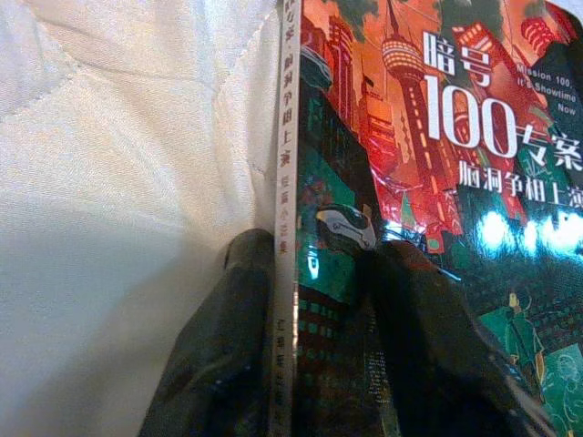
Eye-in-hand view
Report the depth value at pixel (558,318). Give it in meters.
0.121
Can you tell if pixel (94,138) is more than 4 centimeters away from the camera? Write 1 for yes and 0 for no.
1
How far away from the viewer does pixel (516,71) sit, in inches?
5.6
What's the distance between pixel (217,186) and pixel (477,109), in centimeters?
9.5
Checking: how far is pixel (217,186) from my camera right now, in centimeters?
10.2
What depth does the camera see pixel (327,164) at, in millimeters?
98
